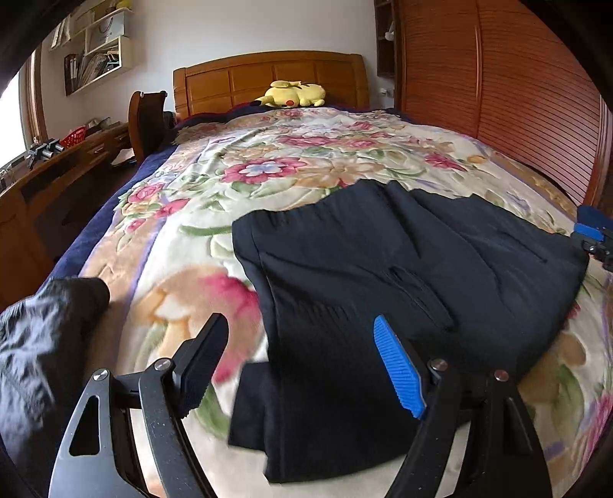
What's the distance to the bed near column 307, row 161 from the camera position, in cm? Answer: The depth is 54.9 cm.
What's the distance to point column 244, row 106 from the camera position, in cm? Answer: The depth is 119.7 cm.
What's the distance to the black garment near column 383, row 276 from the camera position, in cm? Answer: The depth is 20.1 cm.
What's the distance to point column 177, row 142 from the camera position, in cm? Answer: The depth is 97.3 cm.
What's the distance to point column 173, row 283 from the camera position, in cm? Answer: The depth is 25.0 cm.
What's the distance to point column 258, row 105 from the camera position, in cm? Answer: The depth is 117.7 cm.
